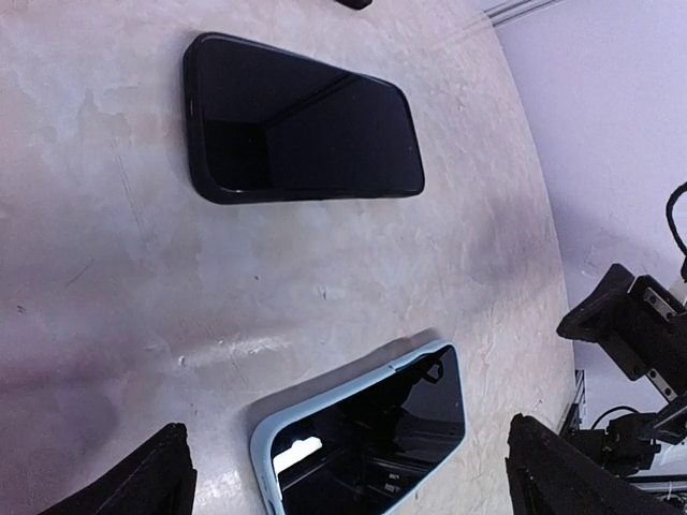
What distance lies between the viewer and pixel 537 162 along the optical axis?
55.8cm

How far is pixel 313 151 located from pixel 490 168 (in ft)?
0.865

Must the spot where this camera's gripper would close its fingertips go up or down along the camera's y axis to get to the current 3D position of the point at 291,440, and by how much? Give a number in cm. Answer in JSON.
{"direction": "down", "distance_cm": 2.0}

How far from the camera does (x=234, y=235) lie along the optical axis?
0.145 m

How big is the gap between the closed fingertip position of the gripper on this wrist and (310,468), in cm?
6.0

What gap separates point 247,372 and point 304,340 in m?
0.032

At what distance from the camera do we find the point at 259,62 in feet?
0.494

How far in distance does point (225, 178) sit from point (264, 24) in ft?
0.338

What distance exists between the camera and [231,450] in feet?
0.416

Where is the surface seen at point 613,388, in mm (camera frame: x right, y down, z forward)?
(533, 259, 591)

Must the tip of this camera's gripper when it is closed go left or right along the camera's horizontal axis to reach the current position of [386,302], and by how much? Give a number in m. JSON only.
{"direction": "right", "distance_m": 0.022}

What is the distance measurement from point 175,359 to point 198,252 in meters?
0.040

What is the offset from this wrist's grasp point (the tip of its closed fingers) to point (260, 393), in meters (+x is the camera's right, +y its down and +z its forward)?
(-0.035, 0.003, 0.047)

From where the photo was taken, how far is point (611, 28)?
1.603ft

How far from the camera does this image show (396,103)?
225 millimetres

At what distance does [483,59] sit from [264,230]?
46.2 cm

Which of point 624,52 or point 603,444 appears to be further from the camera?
point 624,52

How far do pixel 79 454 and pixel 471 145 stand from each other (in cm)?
37.1

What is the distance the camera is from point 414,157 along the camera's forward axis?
22.9cm

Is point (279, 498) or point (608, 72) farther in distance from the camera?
point (608, 72)

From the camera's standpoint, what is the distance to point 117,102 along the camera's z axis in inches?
4.50

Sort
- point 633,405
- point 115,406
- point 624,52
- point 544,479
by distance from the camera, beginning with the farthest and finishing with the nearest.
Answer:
point 633,405, point 624,52, point 115,406, point 544,479

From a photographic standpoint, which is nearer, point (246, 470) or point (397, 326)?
point (246, 470)

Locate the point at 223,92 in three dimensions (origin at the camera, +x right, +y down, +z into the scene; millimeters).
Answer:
(-48, -66, 136)

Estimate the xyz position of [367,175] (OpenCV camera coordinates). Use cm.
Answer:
(1.2, -4.3, 19.6)

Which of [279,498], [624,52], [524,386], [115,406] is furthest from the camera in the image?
[624,52]

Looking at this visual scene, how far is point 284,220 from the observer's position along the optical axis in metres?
0.165
